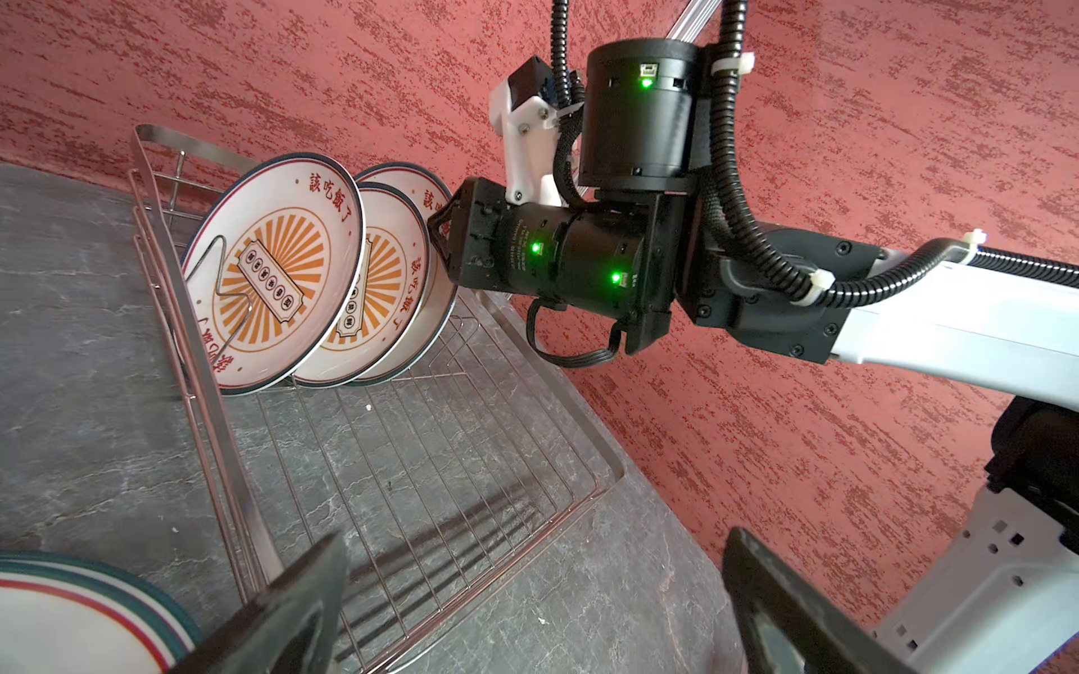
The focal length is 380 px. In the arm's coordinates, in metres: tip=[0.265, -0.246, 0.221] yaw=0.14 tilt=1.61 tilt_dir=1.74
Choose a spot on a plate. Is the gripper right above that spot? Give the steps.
Plate: pixel (282, 226)
Where the gripper would land: below the picture
Error right in the picture ≈ -0.179 m
Error up in the picture ≈ 0.246 m
Picture right, in the arm's axes = (cos(yaw), sin(yaw)) = (cos(0.14), sin(0.14)) = (0.990, 0.140)
Picture up, in the arm's axes = (-sin(yaw), cos(yaw)) = (-0.140, 0.990)
Move = error right × picture right + error up × picture up = -0.179 × (0.990, 0.140) + 0.246 × (-0.140, 0.990) = (-0.212, 0.218) m
Target = tip + move = (0.265, -0.246) + (-0.212, 0.218) = (0.053, -0.028) m
Length of the move = √((-0.212)² + 0.218²) = 0.304 m
Lined up (within 0.02 m)? 0.304 ≥ 0.02, so no
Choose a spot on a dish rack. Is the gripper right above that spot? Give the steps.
Dish rack: pixel (455, 461)
Where the gripper would land: below the picture
Error right in the picture ≈ 0.052 m
Error up in the picture ≈ 0.255 m
Picture right, in the arm's axes = (cos(yaw), sin(yaw)) = (cos(0.14), sin(0.14)) = (0.990, 0.140)
Picture up, in the arm's axes = (-sin(yaw), cos(yaw)) = (-0.140, 0.990)
Move = error right × picture right + error up × picture up = 0.052 × (0.990, 0.140) + 0.255 × (-0.140, 0.990) = (0.016, 0.260) m
Target = tip + move = (0.265, -0.246) + (0.016, 0.260) = (0.281, 0.014) m
Length of the move = √(0.016² + 0.260²) = 0.260 m
Lined up (within 0.02 m)? 0.260 ≥ 0.02, so no
